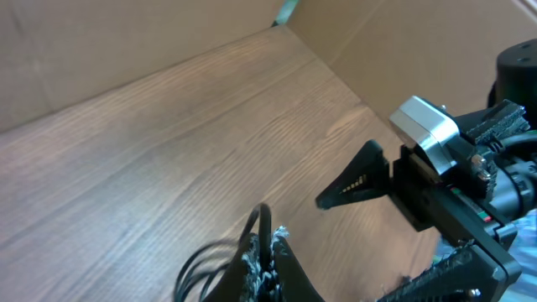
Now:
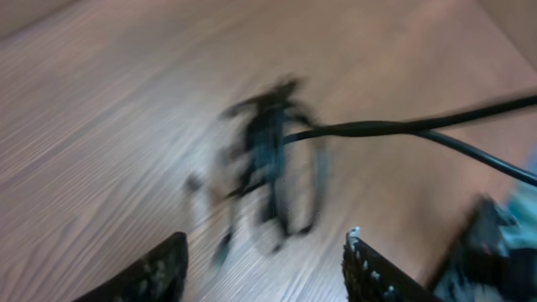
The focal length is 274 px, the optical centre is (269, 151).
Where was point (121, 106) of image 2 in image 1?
[75, 202]
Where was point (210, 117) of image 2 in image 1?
[159, 212]
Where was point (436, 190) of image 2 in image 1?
[364, 273]
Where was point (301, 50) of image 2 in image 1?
[243, 154]
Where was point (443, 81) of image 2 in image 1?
hidden
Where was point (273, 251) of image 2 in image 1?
out of view
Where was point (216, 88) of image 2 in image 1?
[167, 186]
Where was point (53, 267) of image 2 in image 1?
out of view
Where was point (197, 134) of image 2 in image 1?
[146, 228]
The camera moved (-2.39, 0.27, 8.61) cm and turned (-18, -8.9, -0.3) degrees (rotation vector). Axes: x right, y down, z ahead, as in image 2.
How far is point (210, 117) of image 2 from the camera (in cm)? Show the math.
Same point in image 1: (159, 212)
Lens distortion: small
Without the rotation = (159, 212) rotated by (18, 8.9, 0.3) degrees = (208, 123)
Parallax in y = 123 - 117 = 6 px, too small to triangulate
Estimated depth ~ 43.9 cm
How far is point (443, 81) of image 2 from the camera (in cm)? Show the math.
Same point in image 1: hidden, so can't triangulate
Estimated depth ~ 59.6 cm
